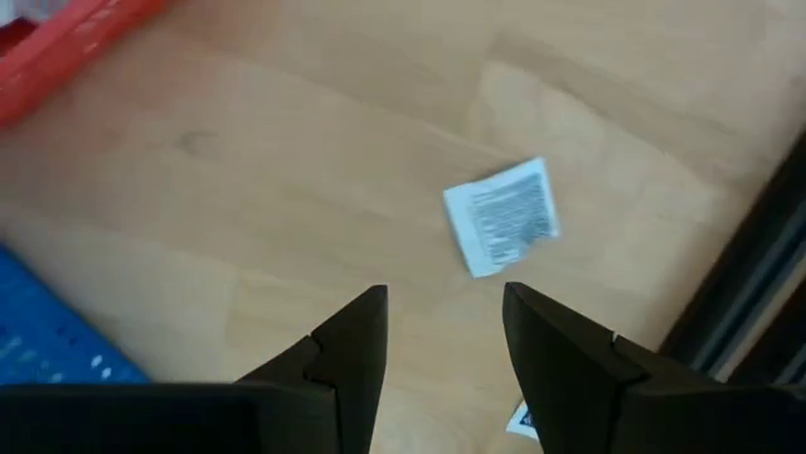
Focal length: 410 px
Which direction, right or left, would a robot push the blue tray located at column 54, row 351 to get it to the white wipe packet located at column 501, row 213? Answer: Right
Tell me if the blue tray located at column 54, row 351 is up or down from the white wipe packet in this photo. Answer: Down
